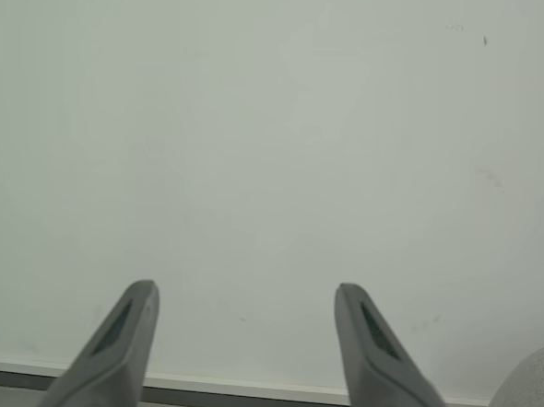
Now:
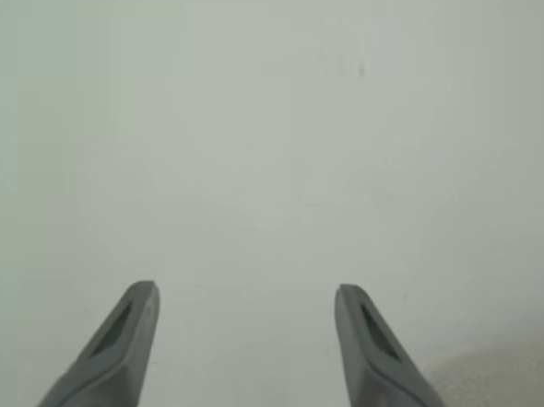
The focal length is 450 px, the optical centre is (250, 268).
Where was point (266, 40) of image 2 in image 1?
[388, 3]
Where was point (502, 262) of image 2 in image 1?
out of view
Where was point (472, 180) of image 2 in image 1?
out of view
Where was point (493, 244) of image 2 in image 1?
out of view
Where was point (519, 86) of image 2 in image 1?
out of view
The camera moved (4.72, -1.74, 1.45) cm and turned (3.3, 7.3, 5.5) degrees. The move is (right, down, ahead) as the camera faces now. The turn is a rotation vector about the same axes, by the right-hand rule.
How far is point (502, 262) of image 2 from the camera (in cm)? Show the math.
Match in image 1: out of view, so can't triangulate
Depth ≈ 62.2 cm
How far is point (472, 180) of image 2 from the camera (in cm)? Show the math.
Match in image 1: out of view, so can't triangulate
Depth ≈ 58.4 cm
